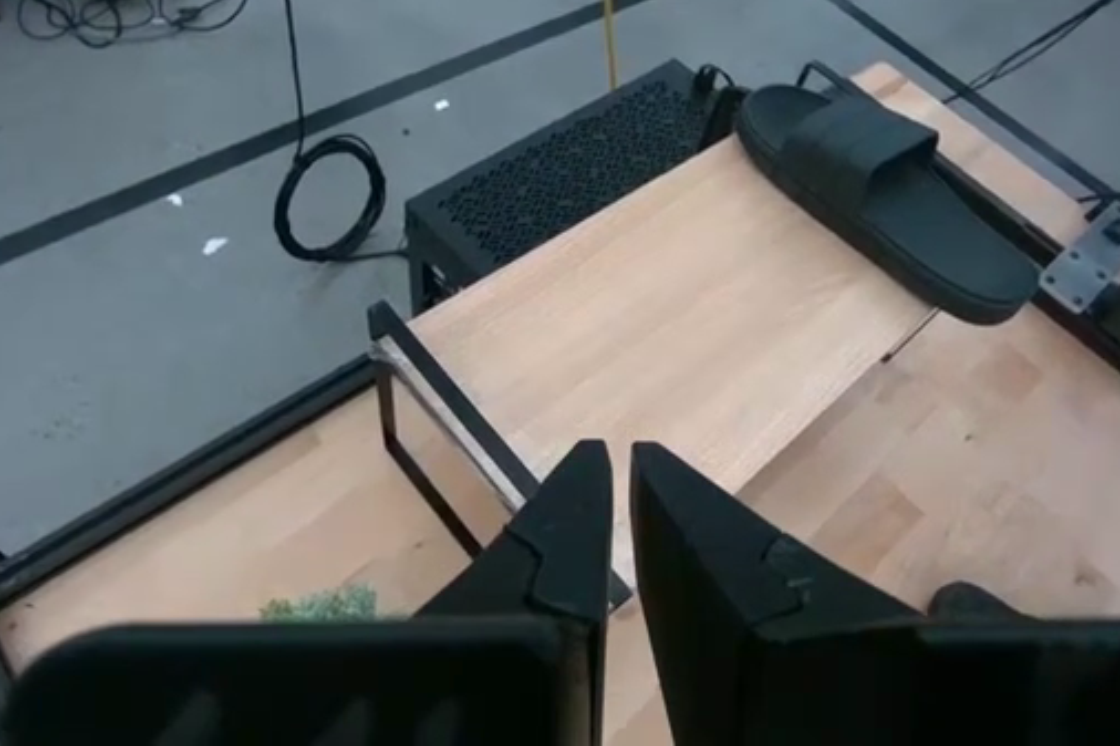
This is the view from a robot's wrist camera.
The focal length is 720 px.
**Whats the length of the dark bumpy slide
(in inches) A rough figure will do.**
9 in

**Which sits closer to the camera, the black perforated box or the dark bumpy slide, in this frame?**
The dark bumpy slide

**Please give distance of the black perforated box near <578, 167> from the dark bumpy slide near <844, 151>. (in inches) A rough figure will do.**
26 in

